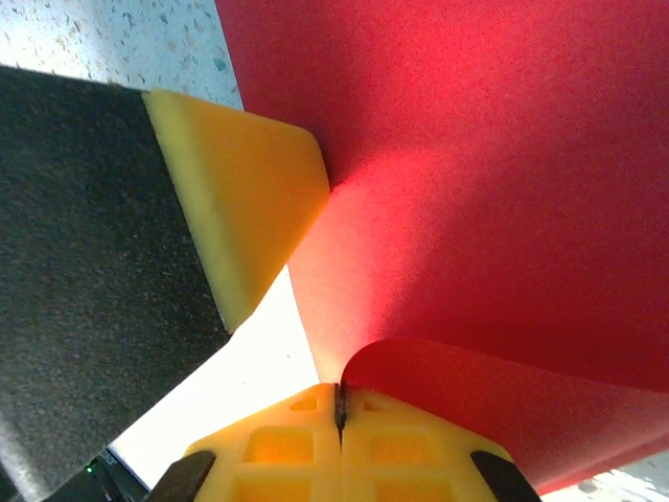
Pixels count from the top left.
Of the surface at x=290, y=224 and the surface at x=154, y=86, which is a longer way from the camera?
surface at x=154, y=86
Measure the surface at x=275, y=147 to the surface at x=290, y=224, straight line. Answer in cm. Number only.
1.3
what's the real distance the surface at x=154, y=86 to the surface at x=255, y=233
Answer in cm. Number only.
8.4
Need depth of the surface at x=226, y=334 from the camera. Answer in cm. Number only.
6.0
Say the depth of the surface at x=255, y=233. Answer in cm. Number only.
6.1
